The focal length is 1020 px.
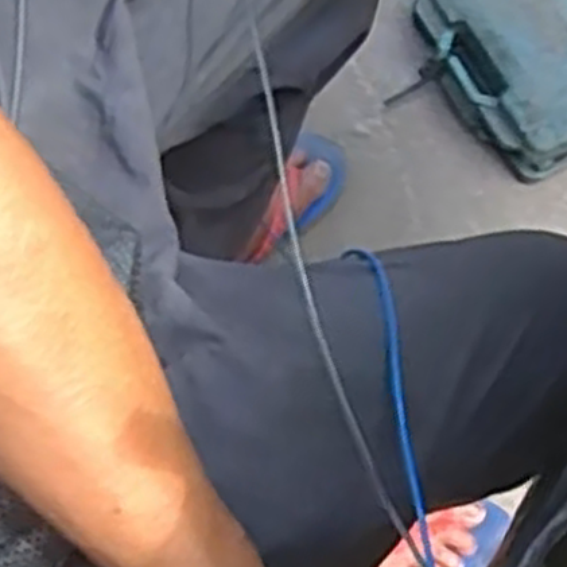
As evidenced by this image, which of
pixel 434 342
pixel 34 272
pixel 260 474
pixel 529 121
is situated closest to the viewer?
pixel 34 272

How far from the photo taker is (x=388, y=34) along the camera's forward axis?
113.5cm

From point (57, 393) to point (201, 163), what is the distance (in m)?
0.456

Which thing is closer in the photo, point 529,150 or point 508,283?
point 508,283

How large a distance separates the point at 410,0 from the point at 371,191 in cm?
22.2

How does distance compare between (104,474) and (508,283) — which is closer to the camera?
(104,474)

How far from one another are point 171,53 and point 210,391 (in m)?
0.211

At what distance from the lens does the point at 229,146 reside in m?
0.745

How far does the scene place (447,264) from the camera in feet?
1.693

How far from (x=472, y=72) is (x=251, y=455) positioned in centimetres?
70.0

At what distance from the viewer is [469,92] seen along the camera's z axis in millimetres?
1050

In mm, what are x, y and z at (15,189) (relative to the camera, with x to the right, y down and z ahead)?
(-78, -27, 295)

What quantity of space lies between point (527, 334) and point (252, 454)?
151 millimetres

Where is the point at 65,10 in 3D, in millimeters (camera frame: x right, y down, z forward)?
(-111, -139, 523)

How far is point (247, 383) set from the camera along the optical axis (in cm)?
45.0

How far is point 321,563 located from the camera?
434 millimetres

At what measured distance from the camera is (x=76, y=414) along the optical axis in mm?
322

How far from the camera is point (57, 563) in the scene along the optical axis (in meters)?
0.385

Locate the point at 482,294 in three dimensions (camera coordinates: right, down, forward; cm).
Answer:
(9.6, 0.6, 50.4)

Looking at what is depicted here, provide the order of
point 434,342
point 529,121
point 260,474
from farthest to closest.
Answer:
point 529,121 > point 434,342 > point 260,474

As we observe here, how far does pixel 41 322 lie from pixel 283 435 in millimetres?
159

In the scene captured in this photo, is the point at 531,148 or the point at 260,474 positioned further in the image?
the point at 531,148

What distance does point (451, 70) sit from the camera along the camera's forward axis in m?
1.059
